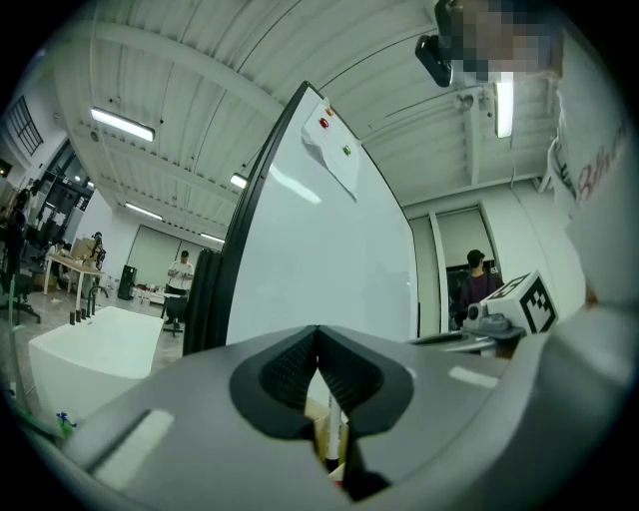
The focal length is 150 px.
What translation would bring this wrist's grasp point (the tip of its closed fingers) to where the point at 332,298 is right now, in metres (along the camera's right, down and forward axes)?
(0.015, 0.020, 0.134)

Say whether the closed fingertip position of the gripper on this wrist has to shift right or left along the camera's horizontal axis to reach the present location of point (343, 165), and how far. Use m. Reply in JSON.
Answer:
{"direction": "right", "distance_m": 0.054}

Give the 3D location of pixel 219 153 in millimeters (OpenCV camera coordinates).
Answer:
(-1367, -1399, 1610)

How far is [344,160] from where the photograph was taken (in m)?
0.35

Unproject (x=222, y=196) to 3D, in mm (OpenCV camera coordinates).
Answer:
(-1722, -1050, 2317)

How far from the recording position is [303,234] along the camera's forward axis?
0.21 metres

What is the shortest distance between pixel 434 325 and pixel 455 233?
131.1 cm

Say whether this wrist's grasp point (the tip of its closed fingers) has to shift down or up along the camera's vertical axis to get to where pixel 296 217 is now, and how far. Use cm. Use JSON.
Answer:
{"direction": "up", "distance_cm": 10.6}

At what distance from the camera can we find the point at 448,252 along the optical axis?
5.597 feet

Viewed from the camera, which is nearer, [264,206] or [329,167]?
[264,206]

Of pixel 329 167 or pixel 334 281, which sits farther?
pixel 329 167

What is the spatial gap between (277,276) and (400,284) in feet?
1.90

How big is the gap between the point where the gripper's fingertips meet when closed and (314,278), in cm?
11.0

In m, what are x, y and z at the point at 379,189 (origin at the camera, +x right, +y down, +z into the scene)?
(0.240, -0.260, 0.542)

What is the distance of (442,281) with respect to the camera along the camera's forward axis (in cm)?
156.6

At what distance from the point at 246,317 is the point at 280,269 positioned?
0.07 m

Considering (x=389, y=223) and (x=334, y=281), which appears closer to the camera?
(x=334, y=281)

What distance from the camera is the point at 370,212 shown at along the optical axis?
0.42m

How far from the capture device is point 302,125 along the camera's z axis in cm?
24.1

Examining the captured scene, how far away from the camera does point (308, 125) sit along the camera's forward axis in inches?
9.94

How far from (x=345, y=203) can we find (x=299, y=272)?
201mm

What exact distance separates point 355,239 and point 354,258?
4.7 cm

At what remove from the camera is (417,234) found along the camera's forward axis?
2.02 meters

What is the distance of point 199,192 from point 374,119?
3.17 metres

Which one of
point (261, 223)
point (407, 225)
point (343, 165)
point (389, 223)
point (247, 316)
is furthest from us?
point (407, 225)

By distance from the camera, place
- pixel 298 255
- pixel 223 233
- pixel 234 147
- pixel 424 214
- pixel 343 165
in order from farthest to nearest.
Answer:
1. pixel 223 233
2. pixel 424 214
3. pixel 234 147
4. pixel 343 165
5. pixel 298 255

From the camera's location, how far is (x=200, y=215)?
3.29 meters
